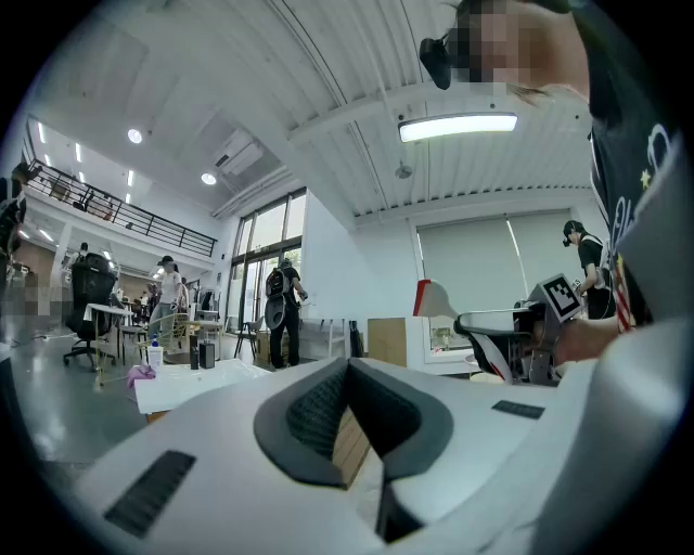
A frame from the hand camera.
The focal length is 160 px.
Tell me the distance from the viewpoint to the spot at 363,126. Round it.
135 centimeters
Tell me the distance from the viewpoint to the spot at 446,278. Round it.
238 centimeters
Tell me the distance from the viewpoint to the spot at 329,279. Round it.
307 centimeters
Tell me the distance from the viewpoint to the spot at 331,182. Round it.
208 centimeters
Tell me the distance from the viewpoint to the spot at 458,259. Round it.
237 centimeters
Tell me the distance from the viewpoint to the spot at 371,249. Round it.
289 centimeters
